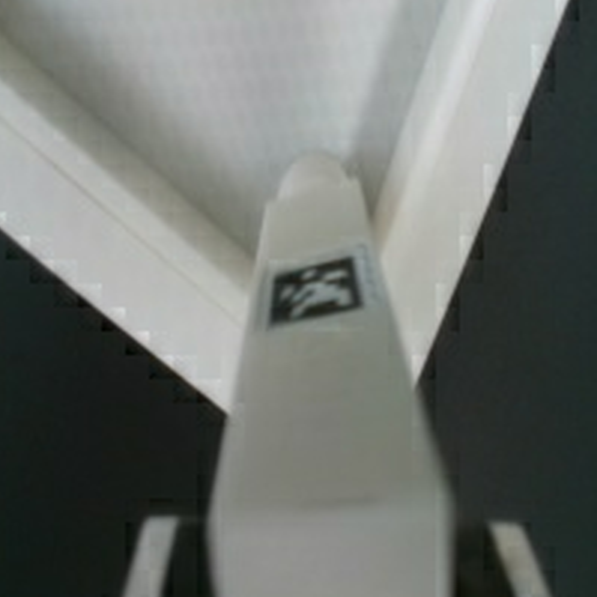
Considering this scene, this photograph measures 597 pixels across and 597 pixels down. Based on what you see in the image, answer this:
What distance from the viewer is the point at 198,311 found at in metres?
0.172

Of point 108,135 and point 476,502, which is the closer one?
point 108,135

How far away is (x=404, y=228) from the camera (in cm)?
16.4

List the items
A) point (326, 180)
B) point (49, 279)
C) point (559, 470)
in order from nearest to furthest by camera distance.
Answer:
point (326, 180) → point (49, 279) → point (559, 470)

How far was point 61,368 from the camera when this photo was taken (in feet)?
0.666

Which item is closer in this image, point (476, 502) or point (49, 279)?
point (49, 279)

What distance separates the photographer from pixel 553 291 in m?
0.199

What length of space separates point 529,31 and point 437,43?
1.22 inches

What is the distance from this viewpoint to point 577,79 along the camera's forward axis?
18.2cm

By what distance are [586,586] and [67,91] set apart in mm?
265

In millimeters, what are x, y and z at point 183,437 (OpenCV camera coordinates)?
(-51, 35, 210)

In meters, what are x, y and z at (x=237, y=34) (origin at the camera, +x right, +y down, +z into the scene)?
(-0.023, -0.055, 0.174)

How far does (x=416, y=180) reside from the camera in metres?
0.160

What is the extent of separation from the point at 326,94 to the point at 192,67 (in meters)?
0.051

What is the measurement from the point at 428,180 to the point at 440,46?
1.12 inches

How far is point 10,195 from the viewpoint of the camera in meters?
0.162

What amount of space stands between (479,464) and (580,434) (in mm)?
46

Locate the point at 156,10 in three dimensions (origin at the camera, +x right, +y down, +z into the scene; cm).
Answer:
(-5.2, -5.9, 17.2)

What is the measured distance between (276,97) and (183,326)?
2.35 inches

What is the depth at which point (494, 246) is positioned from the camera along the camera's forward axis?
195mm

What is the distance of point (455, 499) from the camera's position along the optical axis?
0.719 feet

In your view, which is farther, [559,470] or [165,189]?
[559,470]

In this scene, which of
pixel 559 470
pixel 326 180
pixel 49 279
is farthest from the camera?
pixel 559 470
